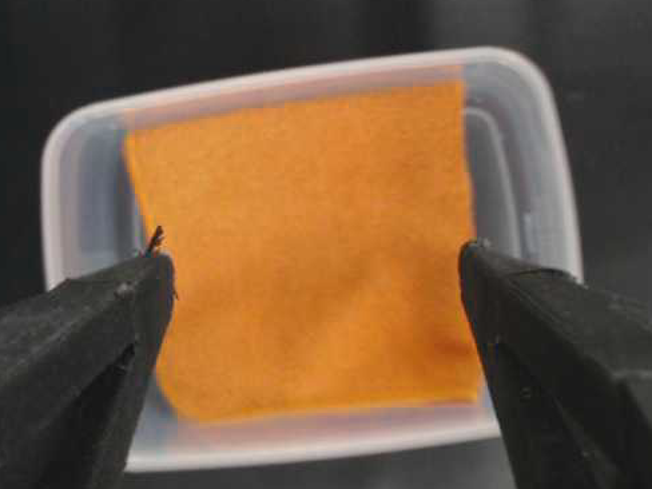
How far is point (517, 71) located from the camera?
0.343 metres

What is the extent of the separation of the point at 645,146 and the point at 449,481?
0.172 m

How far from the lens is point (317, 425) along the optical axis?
1.140 feet

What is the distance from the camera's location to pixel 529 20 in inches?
14.95

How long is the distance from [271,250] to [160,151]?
0.065m

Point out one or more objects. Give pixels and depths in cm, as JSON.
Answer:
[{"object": "container", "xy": [83, 143], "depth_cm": 36.4}, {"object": "orange towel", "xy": [302, 251], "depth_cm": 35.8}]

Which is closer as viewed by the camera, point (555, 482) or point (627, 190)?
point (555, 482)

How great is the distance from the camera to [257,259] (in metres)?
0.360

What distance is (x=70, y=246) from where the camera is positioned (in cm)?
36.1

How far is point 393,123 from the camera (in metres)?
0.357

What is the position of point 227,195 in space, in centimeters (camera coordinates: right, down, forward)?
(-4.2, -2.1, 36.3)

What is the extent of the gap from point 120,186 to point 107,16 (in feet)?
0.270

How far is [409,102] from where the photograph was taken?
356mm

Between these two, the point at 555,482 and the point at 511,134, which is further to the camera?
the point at 511,134

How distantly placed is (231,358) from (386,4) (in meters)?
0.173

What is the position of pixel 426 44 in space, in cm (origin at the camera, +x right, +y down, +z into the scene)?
(4.6, -9.0, 38.3)

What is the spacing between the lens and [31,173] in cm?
40.0
